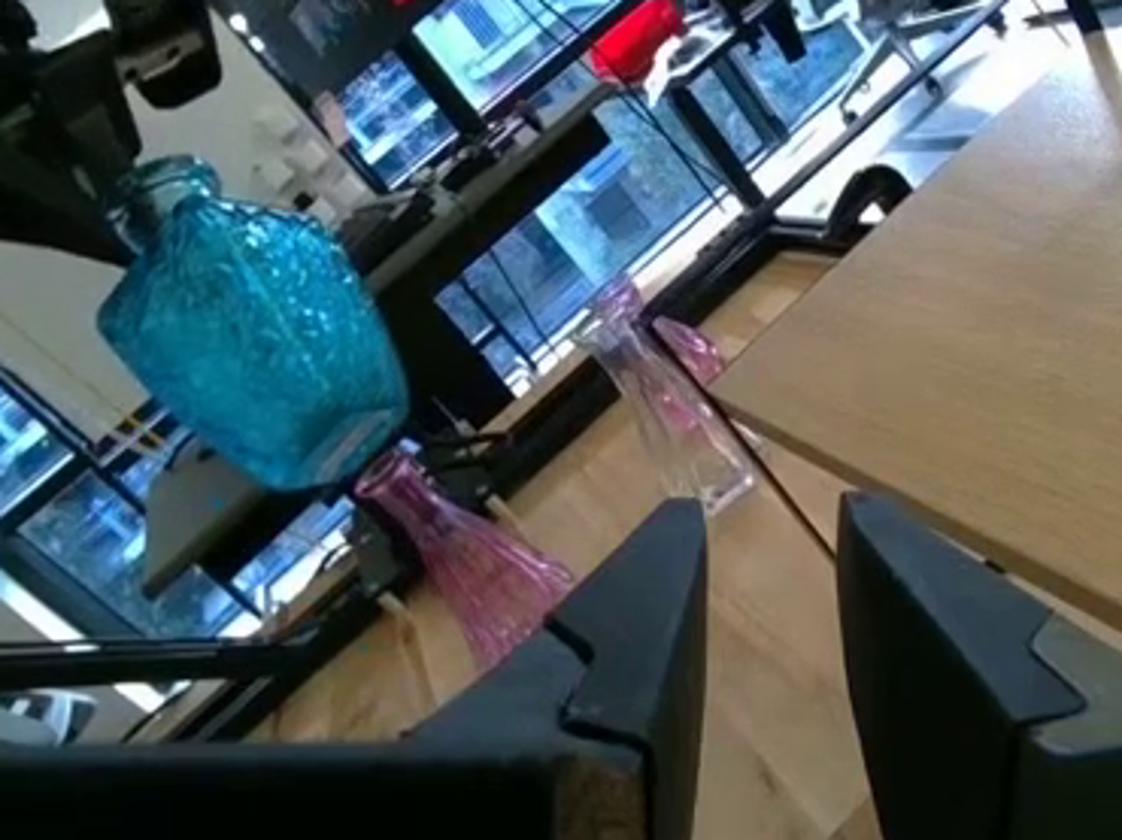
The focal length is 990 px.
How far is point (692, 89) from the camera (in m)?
2.821
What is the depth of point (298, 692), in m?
0.739
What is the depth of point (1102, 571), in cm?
17.5
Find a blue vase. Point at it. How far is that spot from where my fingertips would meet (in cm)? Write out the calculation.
Where the fingertips would meet: at (777, 538), depth ≈ 10.9 cm
Blue vase: at (244, 332), depth ≈ 33.4 cm
Forward = object depth - fingertip depth = 33.4 - 10.9 = 22.5 cm
Right of the fingertips ≈ -15.9 cm
Down from the fingertips ≈ -3.2 cm
Total distance = √(forward² + right² + down²) = √(22.5² + (-15.9)² + (-3.2)²) = 27.7 cm
